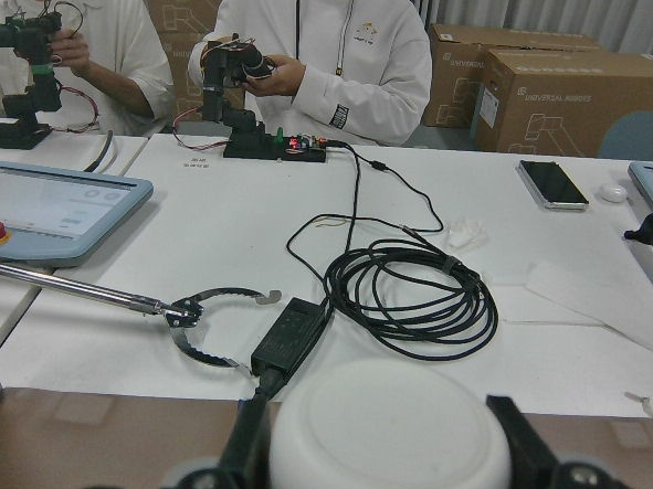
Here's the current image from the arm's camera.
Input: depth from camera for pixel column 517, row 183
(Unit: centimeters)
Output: 95.7cm.
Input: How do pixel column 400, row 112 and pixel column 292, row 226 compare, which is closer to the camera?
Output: Pixel column 292, row 226.
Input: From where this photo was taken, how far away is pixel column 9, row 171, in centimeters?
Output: 85.3cm.
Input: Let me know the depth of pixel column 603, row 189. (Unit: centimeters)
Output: 92.8cm.
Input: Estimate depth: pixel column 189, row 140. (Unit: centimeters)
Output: 103.8cm.
